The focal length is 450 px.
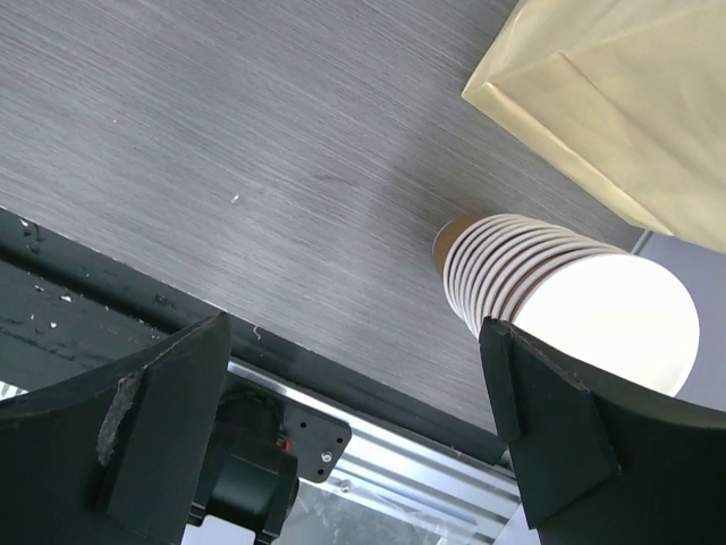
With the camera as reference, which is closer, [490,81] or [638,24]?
[638,24]

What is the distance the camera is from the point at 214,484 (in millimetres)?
282

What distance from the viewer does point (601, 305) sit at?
8.11 inches

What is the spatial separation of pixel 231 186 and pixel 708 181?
1.086ft

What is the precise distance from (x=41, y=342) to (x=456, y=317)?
1.241 ft

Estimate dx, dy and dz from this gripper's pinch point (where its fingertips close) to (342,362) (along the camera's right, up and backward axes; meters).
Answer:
(-0.019, -0.069, -0.279)

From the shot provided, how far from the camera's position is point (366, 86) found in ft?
1.22

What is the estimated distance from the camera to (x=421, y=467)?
18.33 inches

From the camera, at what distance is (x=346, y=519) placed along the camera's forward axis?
46.8 centimetres

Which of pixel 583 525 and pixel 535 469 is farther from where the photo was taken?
pixel 535 469

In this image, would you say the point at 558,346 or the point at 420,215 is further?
the point at 420,215

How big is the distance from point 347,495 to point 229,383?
175 millimetres

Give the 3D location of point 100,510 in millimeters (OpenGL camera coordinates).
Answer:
(-47, -42, -78)

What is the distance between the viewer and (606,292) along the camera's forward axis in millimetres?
203

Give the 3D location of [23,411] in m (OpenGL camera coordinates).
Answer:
(-0.050, -0.020, -0.064)

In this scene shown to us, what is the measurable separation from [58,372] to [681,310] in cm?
46.9

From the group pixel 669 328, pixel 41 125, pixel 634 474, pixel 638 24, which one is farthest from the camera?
pixel 41 125

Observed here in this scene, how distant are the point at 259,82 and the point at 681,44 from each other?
293 mm

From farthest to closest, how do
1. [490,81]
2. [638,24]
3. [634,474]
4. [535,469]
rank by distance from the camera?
[490,81] → [638,24] → [535,469] → [634,474]

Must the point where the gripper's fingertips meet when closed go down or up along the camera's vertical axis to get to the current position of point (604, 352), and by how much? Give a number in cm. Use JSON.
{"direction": "down", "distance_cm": 2.1}

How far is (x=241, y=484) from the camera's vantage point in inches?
11.42

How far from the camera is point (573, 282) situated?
0.660 ft

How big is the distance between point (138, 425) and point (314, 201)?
31.4 cm

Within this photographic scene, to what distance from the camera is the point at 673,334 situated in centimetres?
20.7

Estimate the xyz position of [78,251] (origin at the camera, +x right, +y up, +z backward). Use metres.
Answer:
(-0.253, 0.018, -0.389)

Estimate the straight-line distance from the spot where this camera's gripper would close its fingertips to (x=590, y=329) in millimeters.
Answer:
126

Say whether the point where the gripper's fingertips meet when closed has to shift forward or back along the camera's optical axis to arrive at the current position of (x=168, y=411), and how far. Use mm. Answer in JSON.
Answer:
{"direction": "back", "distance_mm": 47}
